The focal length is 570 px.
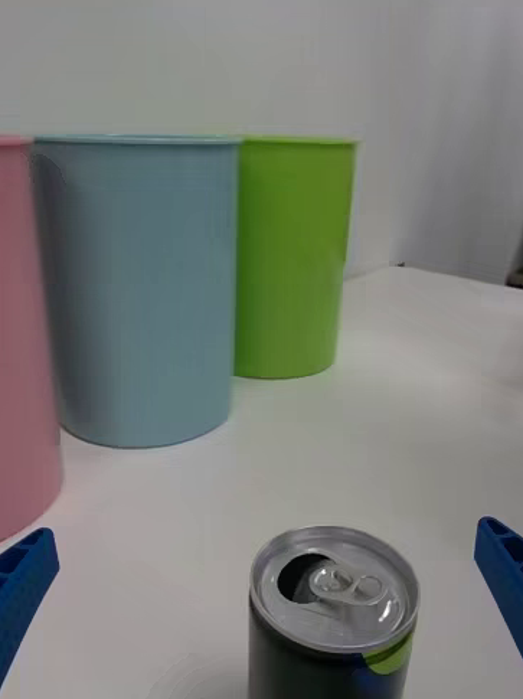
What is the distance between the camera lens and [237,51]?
64.7 cm

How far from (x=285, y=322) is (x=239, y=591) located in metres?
0.29

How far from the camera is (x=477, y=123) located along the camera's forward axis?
1.13 m

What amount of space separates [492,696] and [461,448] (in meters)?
0.22

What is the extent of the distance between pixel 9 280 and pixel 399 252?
0.84 metres

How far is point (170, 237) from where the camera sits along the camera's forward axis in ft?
1.26

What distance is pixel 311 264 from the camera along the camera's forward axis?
0.53 metres

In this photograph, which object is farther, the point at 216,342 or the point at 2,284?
the point at 216,342

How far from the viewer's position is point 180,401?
43.3cm

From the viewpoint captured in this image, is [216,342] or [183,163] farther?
[216,342]

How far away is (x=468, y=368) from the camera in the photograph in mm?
600

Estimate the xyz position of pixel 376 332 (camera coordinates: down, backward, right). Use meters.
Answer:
(-0.021, -0.701, 0.143)

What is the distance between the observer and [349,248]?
3.019ft

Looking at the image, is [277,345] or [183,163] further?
[277,345]

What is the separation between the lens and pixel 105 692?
0.24 metres

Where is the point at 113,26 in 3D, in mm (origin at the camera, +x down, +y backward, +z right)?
(-297, -536, -136)

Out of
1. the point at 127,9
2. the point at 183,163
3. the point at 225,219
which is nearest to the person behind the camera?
the point at 183,163

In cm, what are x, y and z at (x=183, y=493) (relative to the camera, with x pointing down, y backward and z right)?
(9.9, -38.3, -5.3)

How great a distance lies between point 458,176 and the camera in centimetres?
113.5

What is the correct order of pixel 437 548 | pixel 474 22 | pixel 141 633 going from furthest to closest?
pixel 474 22 > pixel 437 548 > pixel 141 633

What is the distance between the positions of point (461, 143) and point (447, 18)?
9.24 inches

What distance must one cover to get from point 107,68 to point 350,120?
1.316ft

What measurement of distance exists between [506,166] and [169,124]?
97.4 cm
